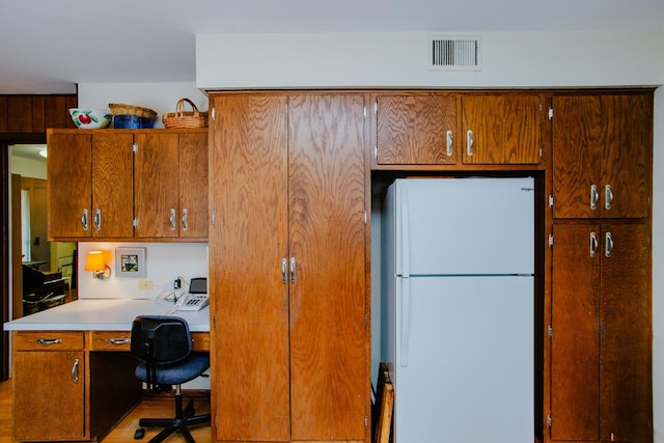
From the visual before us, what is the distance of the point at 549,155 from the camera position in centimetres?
210

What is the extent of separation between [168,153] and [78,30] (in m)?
0.83

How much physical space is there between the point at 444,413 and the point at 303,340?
924mm

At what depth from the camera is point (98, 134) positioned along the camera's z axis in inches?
98.4

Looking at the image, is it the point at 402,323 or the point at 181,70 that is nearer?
the point at 402,323

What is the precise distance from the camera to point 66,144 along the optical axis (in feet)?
8.17

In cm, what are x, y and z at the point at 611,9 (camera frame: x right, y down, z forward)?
(148, -112, 185)

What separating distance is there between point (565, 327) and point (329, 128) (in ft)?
6.09

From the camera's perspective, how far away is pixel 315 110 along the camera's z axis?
2.11m

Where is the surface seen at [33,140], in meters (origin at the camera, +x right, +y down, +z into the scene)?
(-2.59, -0.70, 3.04)

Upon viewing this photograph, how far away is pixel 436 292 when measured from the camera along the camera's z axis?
2037 mm

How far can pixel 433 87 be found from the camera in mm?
2086

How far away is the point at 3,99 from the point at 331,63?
2946mm

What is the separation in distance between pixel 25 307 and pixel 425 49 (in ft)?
18.4

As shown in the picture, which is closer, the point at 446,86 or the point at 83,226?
the point at 446,86

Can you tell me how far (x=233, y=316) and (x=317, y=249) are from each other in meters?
0.66

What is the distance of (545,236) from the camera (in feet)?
6.92

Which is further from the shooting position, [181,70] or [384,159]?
[181,70]

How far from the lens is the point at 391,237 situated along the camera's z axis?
7.14 feet

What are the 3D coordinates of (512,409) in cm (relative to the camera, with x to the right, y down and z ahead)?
(105, 110, 205)

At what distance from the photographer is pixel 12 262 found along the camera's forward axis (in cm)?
330
